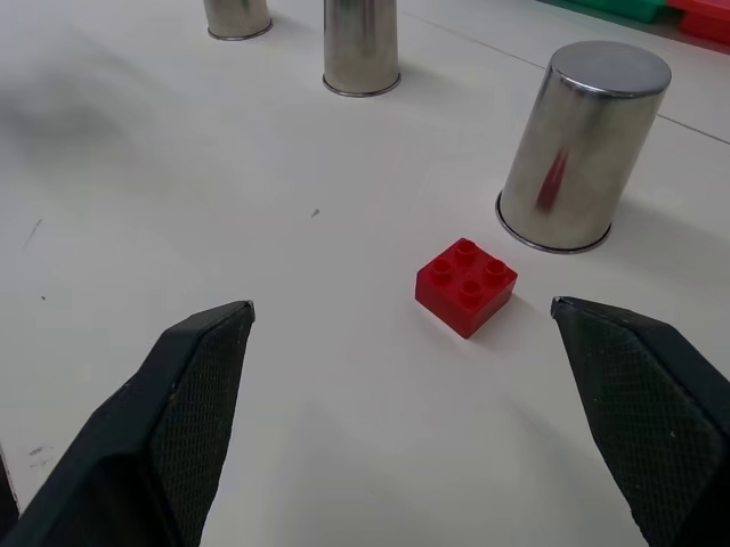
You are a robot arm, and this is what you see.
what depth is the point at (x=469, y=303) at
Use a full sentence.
The camera sees the point at (x=469, y=303) at a depth of 18.5 cm.
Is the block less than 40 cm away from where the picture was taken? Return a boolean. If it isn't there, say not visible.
true
